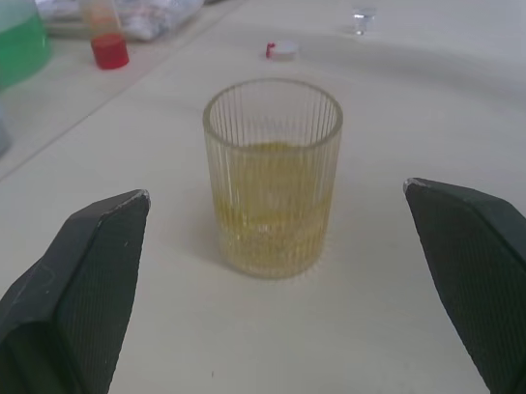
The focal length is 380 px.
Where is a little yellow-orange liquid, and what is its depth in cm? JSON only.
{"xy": [272, 212], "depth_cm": 18.6}
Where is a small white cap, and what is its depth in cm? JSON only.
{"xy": [284, 50], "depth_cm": 41.9}
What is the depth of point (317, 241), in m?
0.216
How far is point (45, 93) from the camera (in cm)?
39.0
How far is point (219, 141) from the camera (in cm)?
16.7
